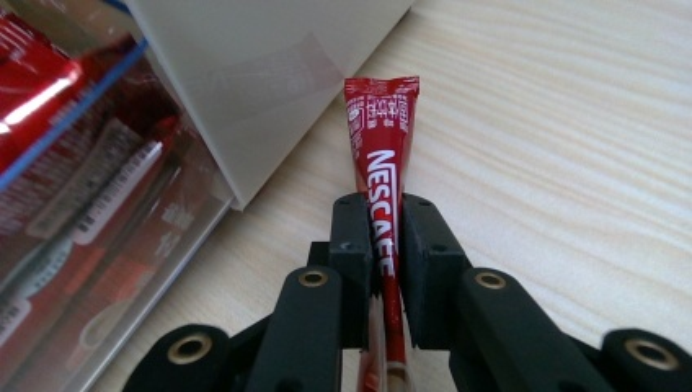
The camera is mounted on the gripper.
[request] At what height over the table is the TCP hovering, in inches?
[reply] Approximately 0.8 inches
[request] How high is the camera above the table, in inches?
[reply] Approximately 4.8 inches
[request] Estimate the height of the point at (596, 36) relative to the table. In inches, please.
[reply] Approximately 0.0 inches
